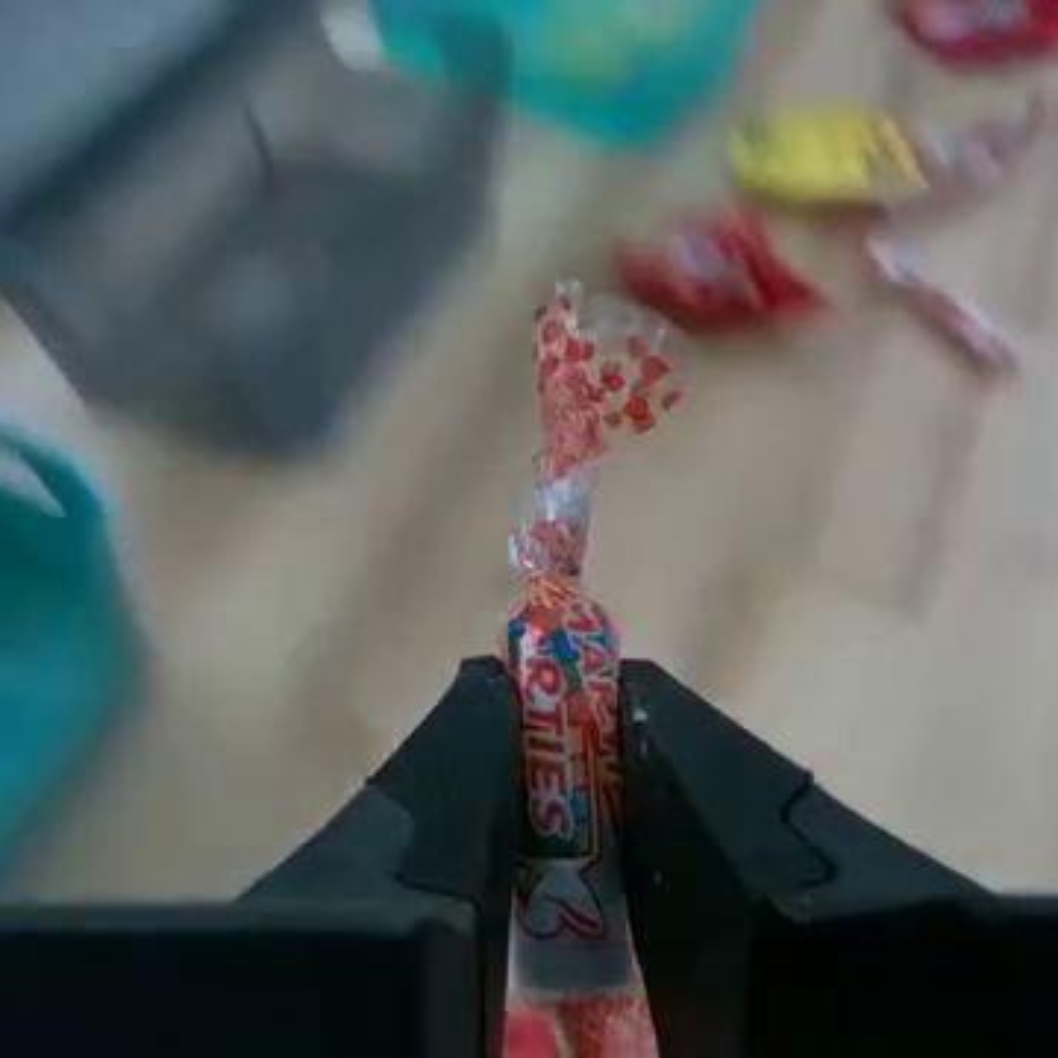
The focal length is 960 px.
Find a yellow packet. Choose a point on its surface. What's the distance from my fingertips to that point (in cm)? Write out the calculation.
Where the fingertips would meet: at (558, 704), depth ≈ 11.0 cm
Yellow packet: at (830, 157), depth ≈ 43.2 cm
Ahead = object depth - fingertip depth = 43.2 - 11.0 = 32.2 cm
Right of the fingertips ≈ 15.4 cm
Down from the fingertips ≈ -19.3 cm
Straight-line distance = √(ahead² + right² + down²) = √(32.2² + 15.4² + (-19.3)²) = 40.6 cm
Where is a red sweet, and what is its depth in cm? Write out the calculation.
Pixel: (712, 280)
Edges: (628, 292), (784, 264)
Size in the image = √((784 - 628)² + (292 - 264)²) = 158 px
Physical size ≈ 6.2 cm
Distance = focal length · physical size / size in the image = 960 · 6.2 / 158 = 37.7 cm
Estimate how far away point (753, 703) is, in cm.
30.0
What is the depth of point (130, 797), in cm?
29.0
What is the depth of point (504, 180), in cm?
44.8
